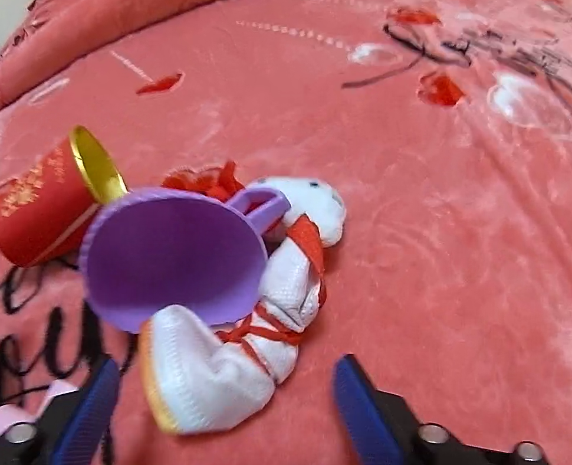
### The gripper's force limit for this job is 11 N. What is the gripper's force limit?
The gripper's force limit is 11 N.

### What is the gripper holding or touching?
The gripper does not appear to be holding anything.

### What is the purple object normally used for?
Holding drinks

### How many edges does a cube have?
12 edges

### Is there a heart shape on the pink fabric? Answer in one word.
Yes

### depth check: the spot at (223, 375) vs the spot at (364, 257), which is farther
spot at (364, 257)

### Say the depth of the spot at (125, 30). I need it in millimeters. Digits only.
600

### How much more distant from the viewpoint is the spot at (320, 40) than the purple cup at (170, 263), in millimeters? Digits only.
248

